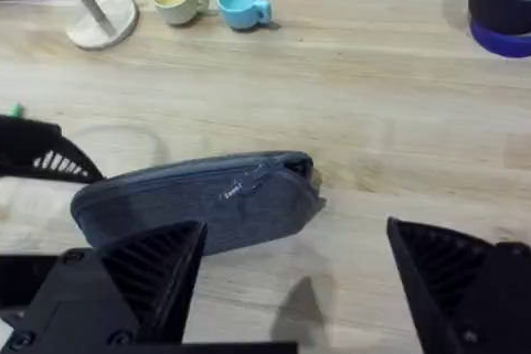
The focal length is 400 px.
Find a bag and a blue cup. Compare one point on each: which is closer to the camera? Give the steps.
Bag: at (246, 192), depth ≈ 36.0 cm
Blue cup: at (244, 15), depth ≈ 49.6 cm
Depths: 36.0 < 49.6
Closer: bag
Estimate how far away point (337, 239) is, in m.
0.411
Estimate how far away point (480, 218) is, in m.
0.401
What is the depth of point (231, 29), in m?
0.530
